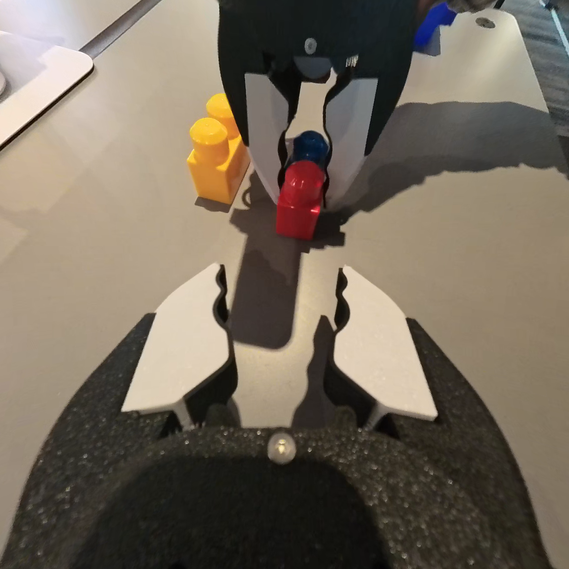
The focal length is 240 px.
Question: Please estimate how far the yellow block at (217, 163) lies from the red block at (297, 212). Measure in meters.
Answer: Around 0.072 meters, point to point.

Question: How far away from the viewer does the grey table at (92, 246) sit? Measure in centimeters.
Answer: Estimated at 18.8 centimeters.

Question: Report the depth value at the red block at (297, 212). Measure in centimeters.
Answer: That's 17.6 centimeters.

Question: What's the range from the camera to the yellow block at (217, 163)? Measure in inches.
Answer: That's 7.1 inches.

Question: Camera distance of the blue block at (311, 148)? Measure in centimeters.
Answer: Looks like 17.2 centimeters.

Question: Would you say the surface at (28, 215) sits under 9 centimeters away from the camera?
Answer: no

